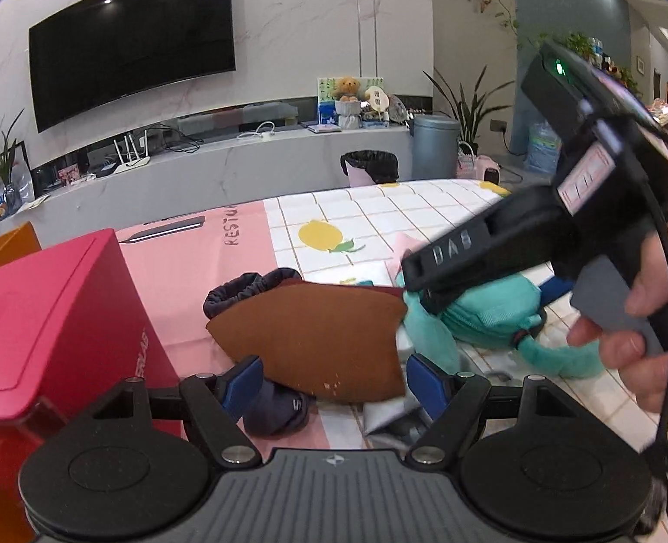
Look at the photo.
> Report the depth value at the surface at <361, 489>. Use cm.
about 5.1 centimetres
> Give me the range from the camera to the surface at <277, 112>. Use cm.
about 159.7 centimetres
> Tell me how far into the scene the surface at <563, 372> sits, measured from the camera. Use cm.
about 17.9 centimetres
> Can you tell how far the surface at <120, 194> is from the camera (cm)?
about 131.4 centimetres
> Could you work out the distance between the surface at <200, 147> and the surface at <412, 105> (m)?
about 1.258 metres
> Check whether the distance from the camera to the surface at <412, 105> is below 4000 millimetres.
yes
